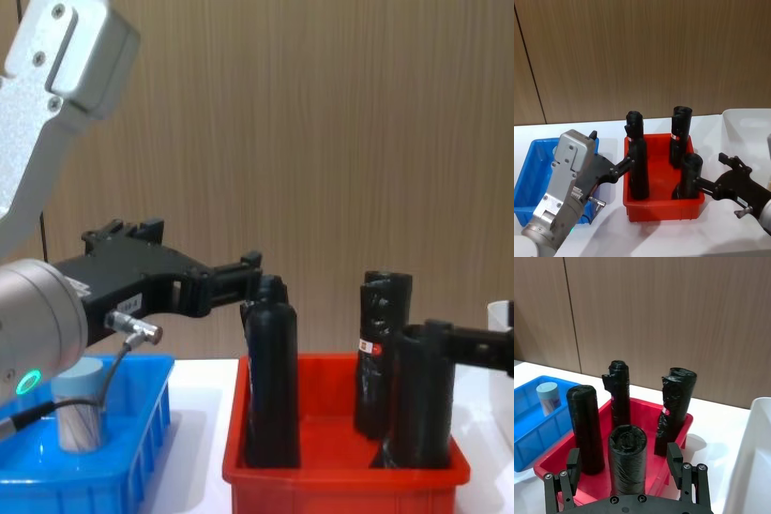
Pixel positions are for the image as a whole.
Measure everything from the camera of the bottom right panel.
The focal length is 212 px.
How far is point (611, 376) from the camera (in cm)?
40.2
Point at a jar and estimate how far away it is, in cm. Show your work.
Location: (549, 397)
Edges: (540, 401), (559, 394)
Apparent size = sqrt((559 - 540)^2 + (401 - 394)^2) = 20 px
Physical size ≈ 4.7 cm
Depth = focal length * physical size / apparent size = 212 * 4.7 / 20 = 49.8 cm
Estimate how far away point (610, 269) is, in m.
0.54
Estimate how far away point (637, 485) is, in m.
0.22
